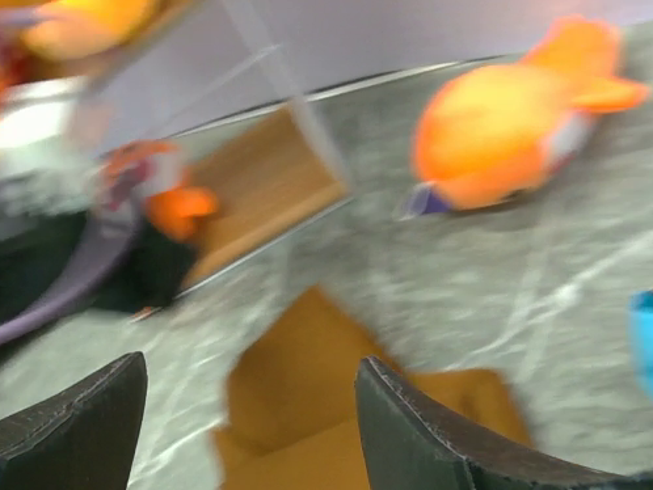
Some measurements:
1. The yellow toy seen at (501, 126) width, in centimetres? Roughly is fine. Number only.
10
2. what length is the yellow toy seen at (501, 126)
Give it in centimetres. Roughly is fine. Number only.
18
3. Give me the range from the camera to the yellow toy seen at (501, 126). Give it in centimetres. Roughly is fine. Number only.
37
